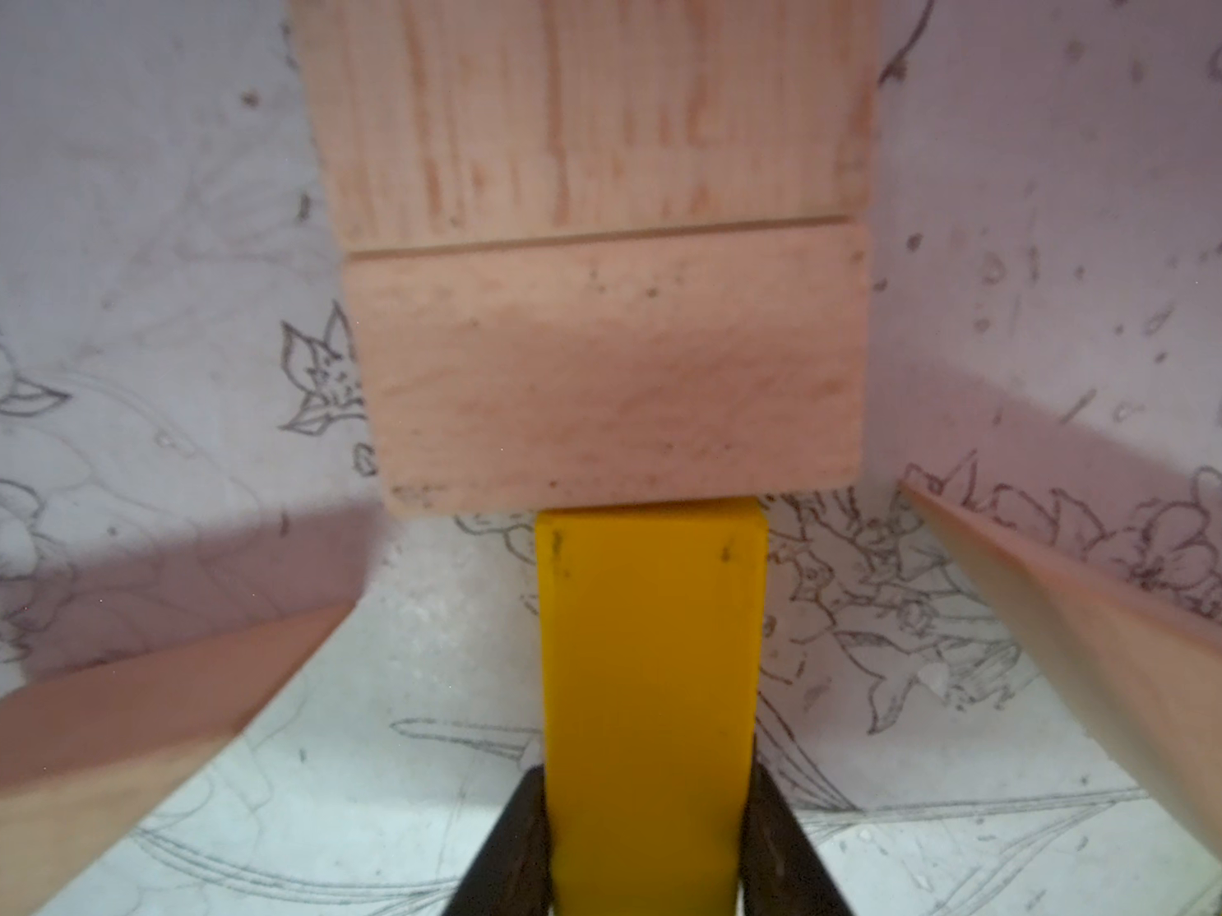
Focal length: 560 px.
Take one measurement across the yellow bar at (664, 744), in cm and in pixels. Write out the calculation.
True size ≈ 3.0 cm
Endpoints: (545, 749), (752, 742)
Size in the image = √((752 - 545)² + (749 - 742)²) = 207 px
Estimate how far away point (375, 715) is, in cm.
9.5
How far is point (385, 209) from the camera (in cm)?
6.0
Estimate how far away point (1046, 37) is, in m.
0.069
